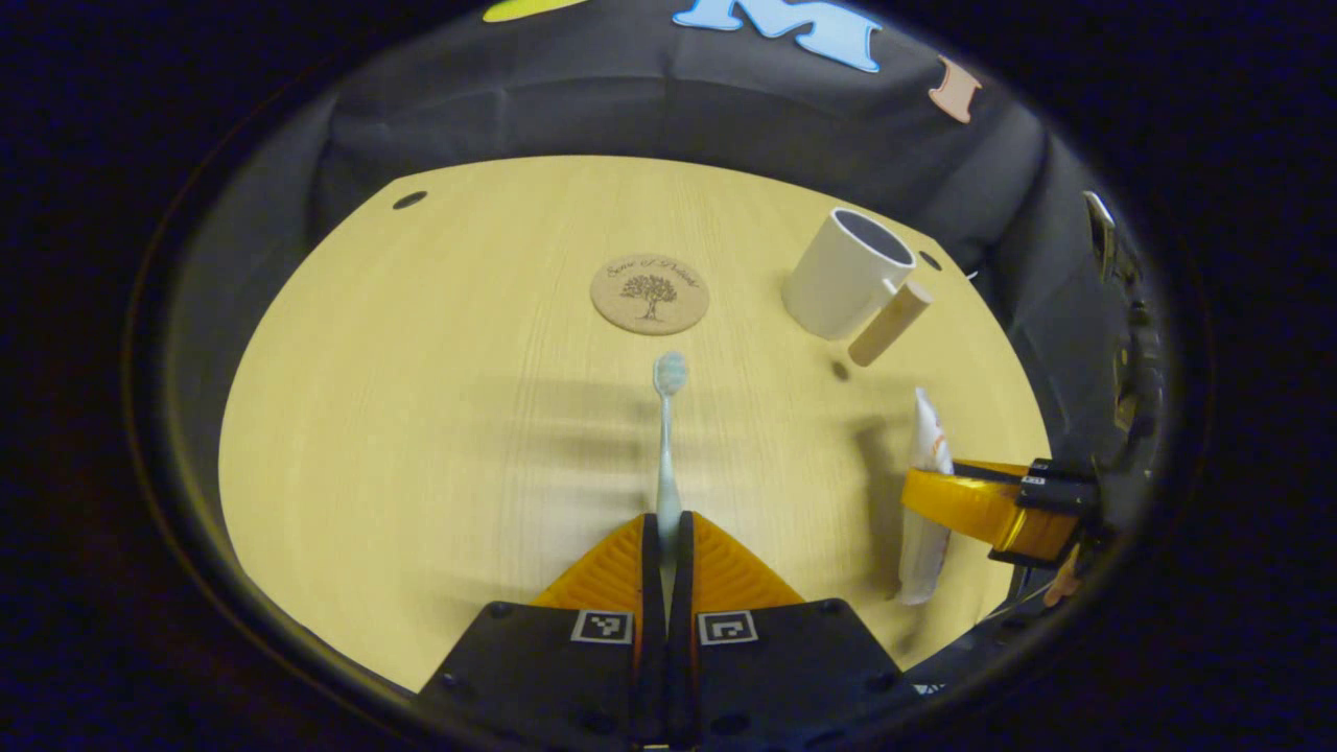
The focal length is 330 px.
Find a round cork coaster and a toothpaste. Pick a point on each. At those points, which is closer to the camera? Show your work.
Round cork coaster: pixel (648, 290), depth: about 26.2 cm
Toothpaste: pixel (925, 536), depth: about 14.4 cm
Compare the depths: 14.4 < 26.2
Closer: toothpaste
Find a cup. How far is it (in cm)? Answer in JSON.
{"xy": [857, 264], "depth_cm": 20.2}
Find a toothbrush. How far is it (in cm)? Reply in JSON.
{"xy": [671, 367], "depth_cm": 17.8}
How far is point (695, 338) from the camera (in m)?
0.249
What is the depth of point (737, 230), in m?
0.346
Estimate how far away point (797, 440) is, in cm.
21.9
